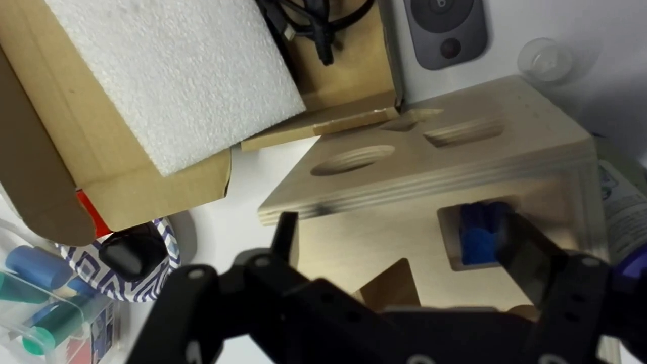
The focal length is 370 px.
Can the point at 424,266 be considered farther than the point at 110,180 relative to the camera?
No

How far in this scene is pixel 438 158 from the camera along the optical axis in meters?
0.158

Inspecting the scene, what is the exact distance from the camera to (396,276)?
7.31 inches

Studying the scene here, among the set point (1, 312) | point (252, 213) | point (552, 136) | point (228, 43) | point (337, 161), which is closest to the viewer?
point (552, 136)

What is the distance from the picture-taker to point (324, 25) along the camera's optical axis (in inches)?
9.12

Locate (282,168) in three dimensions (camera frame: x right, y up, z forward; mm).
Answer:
(-38, 13, 328)

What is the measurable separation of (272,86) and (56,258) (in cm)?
36.0

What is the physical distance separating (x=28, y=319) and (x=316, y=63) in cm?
42.5

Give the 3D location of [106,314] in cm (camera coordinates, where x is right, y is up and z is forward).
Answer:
(-25.8, -15.4, 43.6)

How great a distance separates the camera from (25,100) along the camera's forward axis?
250mm

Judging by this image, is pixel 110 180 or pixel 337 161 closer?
pixel 337 161

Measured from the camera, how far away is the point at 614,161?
8.13 inches

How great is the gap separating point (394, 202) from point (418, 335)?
76mm

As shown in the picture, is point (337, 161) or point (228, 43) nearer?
point (337, 161)

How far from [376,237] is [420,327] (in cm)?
8.0

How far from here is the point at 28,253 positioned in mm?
422

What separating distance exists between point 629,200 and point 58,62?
1.103 ft

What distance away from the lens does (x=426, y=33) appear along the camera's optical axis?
0.250 metres

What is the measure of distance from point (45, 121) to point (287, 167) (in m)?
0.177

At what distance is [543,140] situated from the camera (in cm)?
13.9

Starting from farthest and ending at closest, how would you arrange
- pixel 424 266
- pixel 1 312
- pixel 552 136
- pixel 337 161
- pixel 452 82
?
pixel 1 312 > pixel 452 82 > pixel 337 161 > pixel 424 266 > pixel 552 136

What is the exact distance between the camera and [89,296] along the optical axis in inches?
16.01

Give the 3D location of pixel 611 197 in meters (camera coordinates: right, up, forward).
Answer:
(0.137, -0.007, 0.178)
